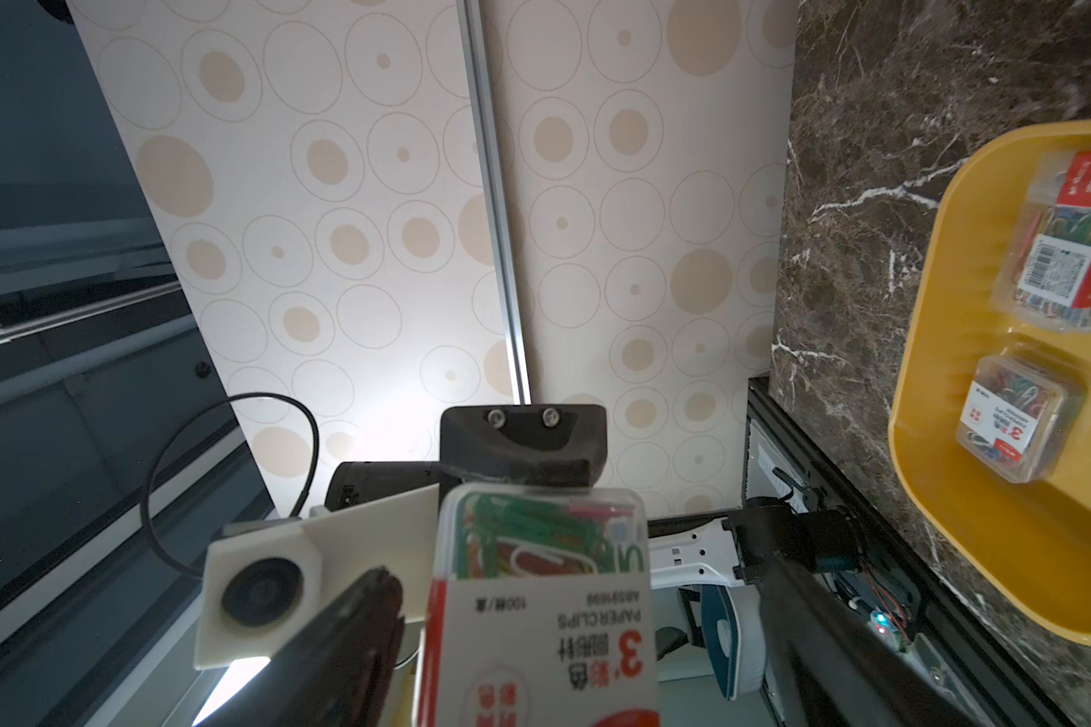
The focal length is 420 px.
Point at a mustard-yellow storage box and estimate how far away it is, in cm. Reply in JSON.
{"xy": [1025, 561], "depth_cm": 26.3}
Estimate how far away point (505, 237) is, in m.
0.64
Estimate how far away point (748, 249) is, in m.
0.69
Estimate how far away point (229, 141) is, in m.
0.60
